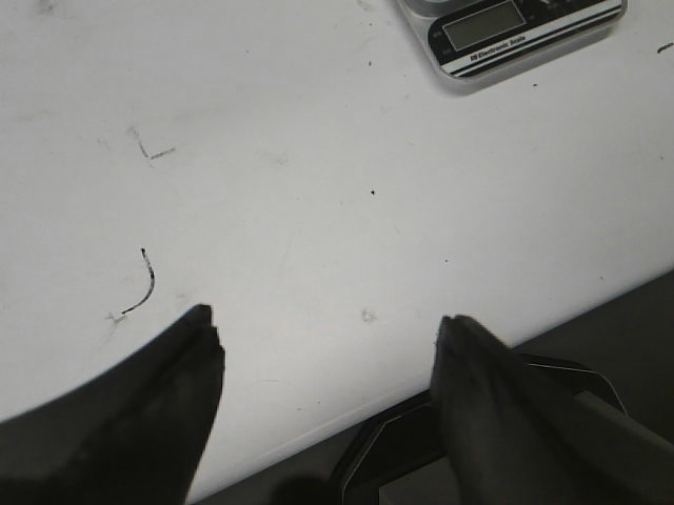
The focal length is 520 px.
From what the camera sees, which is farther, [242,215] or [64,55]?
[64,55]

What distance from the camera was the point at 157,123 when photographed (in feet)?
1.157

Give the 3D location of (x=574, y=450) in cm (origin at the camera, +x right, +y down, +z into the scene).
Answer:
(3.2, 3.0, 7.0)

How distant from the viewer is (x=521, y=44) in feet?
1.147

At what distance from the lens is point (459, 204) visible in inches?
13.36

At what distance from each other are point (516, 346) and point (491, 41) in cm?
20.0

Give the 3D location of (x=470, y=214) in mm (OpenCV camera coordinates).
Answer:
(86, -10, 338)

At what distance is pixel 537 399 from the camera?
82 millimetres

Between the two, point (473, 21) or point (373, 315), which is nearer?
point (373, 315)

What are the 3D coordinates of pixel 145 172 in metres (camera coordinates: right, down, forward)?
(-0.127, -0.038, 0.343)

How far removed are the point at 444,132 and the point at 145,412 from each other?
12.05 inches

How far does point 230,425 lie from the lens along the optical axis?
11.83 inches

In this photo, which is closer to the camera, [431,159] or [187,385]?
[187,385]

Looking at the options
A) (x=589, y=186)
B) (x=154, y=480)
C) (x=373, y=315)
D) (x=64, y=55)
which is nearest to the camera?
(x=154, y=480)

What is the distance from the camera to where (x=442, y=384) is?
0.115m

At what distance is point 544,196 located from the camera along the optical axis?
0.341 m

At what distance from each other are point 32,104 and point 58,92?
1.9cm

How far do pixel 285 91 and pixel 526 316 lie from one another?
218 mm

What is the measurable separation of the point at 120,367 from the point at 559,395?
0.236 feet

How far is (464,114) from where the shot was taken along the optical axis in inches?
14.06

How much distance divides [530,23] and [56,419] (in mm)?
367

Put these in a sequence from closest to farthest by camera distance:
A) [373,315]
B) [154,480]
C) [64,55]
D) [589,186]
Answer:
[154,480]
[373,315]
[589,186]
[64,55]

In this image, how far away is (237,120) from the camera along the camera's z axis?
35.4 cm
